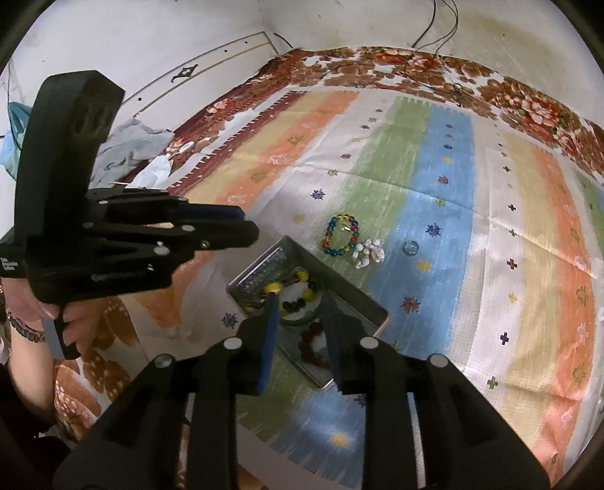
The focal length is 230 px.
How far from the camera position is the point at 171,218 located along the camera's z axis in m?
0.145

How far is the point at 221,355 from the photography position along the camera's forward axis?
7.0 cm

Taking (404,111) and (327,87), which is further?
(327,87)

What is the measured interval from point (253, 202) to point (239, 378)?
1.148 feet

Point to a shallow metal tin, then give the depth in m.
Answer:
(260, 269), 0.249 m

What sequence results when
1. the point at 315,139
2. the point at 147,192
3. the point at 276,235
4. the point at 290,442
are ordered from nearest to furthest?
the point at 147,192
the point at 290,442
the point at 276,235
the point at 315,139

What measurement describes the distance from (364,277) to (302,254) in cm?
8.7

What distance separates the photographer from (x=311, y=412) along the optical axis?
0.201m

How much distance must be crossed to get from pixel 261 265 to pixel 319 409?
0.172 meters

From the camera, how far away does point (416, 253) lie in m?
0.279

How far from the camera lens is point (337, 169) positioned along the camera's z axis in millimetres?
400

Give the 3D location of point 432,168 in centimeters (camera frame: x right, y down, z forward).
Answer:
(23.7, -13.7, 35.6)

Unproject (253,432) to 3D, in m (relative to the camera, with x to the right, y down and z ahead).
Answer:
(-0.055, 0.214, 0.194)

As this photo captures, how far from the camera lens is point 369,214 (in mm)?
333

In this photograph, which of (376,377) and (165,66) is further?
(165,66)

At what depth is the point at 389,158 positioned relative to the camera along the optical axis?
0.392 metres

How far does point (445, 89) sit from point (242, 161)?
730mm

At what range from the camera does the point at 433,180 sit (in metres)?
0.341
